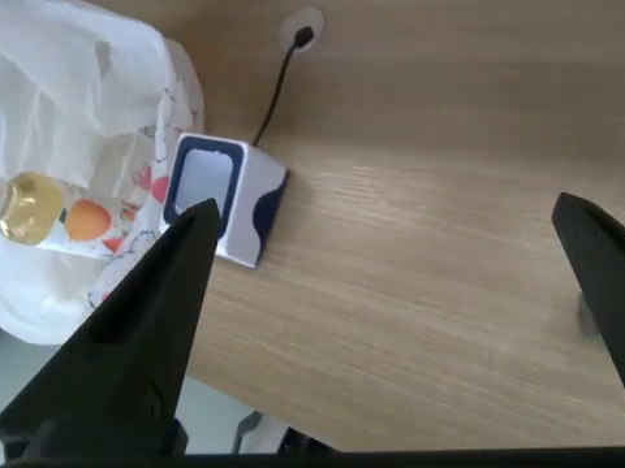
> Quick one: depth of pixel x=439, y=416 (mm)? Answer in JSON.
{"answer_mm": 302}
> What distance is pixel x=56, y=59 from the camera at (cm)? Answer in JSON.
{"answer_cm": 46.1}
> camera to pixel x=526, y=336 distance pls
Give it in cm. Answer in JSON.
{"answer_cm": 28.7}
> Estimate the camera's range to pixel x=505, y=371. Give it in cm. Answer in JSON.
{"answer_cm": 28.8}
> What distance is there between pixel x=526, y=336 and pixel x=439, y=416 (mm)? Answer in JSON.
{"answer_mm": 86}
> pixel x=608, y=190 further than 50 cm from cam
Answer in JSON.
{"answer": false}
